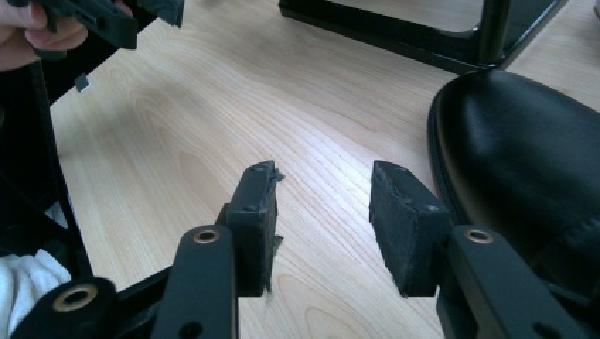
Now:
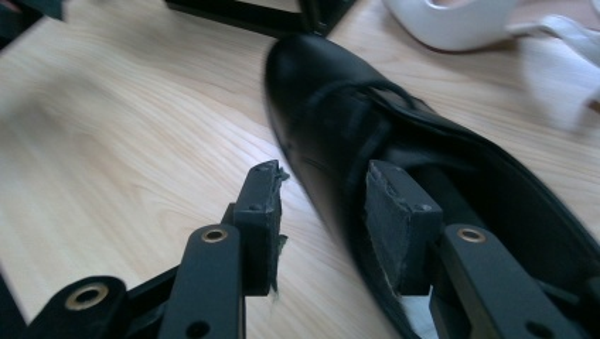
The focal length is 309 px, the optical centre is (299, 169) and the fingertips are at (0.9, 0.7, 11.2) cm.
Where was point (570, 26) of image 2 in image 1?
out of view
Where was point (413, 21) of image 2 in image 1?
out of view
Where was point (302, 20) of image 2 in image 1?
[477, 51]
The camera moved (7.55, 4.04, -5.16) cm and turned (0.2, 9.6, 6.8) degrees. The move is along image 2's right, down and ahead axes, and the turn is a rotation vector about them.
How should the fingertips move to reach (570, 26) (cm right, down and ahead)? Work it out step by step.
Same point in image 1: out of view, so can't triangulate
Depth ≈ 17.8 cm
Right of the camera ≈ 15.8 cm
Down from the camera ≈ -8.3 cm
Offset = (right, down, depth) - fingertips = (15.8, -8.3, 17.8) - (0.9, 0.7, 11.2) = (14.9, -9.0, 6.6) cm
Would closing now pinch that exact spot? no
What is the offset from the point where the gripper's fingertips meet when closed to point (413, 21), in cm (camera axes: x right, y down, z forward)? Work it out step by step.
Same point in image 1: out of view, so can't triangulate
Depth ≈ 25.7 cm
Right of the camera = (x - centre x) * depth / focal length = (413 - 299) * 25.7 / 309 = 9.5 cm
Down from the camera = (y - centre y) * depth / focal length = (21 - 169) * 25.7 / 309 = -12.3 cm
Offset = (right, down, depth) - fingertips = (9.5, -12.3, 25.7) - (0.9, 0.7, 11.2) = (8.6, -13.0, 14.5) cm
Would closing now pinch that exact spot? no
